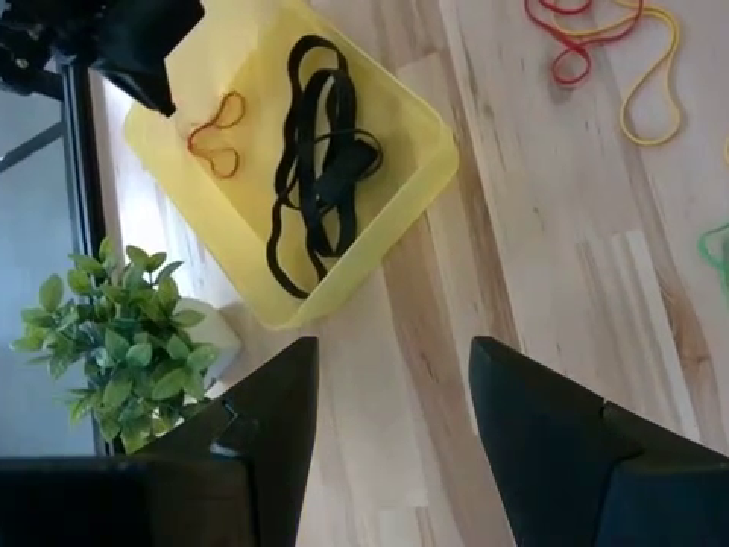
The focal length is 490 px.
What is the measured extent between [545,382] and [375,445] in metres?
0.32

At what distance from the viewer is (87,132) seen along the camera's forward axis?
1.806 ft

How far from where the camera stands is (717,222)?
285 mm

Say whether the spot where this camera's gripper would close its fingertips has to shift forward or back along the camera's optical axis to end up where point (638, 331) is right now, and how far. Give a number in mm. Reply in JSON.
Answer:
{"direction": "forward", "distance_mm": 192}

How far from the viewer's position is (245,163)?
0.45 m

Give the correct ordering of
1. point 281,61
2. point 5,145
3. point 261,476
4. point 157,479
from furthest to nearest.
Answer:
1. point 5,145
2. point 281,61
3. point 261,476
4. point 157,479

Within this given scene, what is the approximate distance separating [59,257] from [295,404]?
7.671ft

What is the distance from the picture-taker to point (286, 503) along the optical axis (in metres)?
0.07

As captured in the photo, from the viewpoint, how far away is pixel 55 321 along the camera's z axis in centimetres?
32.5

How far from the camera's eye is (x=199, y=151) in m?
0.48

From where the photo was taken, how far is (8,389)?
2.18 metres

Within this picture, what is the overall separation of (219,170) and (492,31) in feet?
0.87

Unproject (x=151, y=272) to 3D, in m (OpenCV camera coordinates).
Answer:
(-0.156, 0.000, 0.357)

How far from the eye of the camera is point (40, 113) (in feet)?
7.04

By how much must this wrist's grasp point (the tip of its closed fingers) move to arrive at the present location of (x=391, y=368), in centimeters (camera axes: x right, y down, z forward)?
(1.1, 5.3, 26.7)

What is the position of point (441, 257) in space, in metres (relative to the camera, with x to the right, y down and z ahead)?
(0.056, -0.012, 0.361)

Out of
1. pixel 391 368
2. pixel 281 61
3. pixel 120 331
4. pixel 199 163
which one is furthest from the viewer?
pixel 199 163

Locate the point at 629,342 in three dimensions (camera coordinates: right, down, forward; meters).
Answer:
(0.164, 0.043, 0.304)

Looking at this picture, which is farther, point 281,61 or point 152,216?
point 152,216

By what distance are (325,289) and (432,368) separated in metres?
0.10

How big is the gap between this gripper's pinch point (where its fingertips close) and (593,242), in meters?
0.25

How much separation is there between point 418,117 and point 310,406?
32.1 centimetres

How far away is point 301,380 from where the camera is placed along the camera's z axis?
0.08 meters

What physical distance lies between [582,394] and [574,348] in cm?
26.3

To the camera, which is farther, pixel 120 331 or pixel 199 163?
pixel 199 163

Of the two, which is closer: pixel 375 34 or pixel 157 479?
pixel 157 479

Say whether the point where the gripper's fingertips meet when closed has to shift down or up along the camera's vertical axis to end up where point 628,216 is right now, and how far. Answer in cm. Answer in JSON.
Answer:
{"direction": "up", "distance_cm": 5.5}
